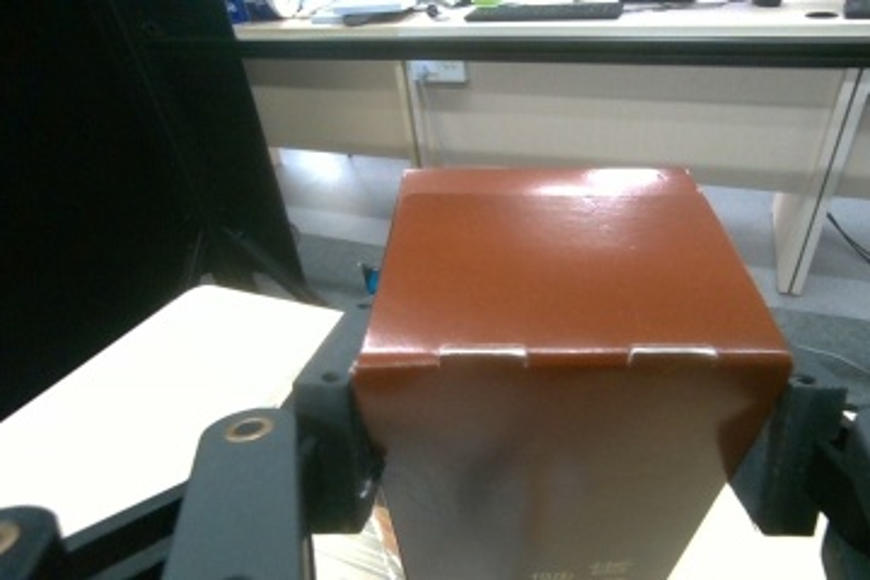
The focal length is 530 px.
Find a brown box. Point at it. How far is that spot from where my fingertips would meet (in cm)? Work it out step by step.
Where the fingertips would meet: pixel (534, 321), depth ~ 11.2 cm
Brown box: pixel (573, 368), depth ~ 6.6 cm
Ahead = object depth - fingertip depth = 6.6 - 11.2 = -4.6 cm
Right of the fingertips ~ 0.1 cm
Down from the fingertips ~ 0.3 cm
Straight-line distance = sqrt(ahead**2 + right**2 + down**2) = sqrt((-4.6)**2 + 0.1**2 + 0.3**2) = 4.6 cm
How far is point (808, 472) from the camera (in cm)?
7.3
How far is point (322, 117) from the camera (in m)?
1.69
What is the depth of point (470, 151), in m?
1.62
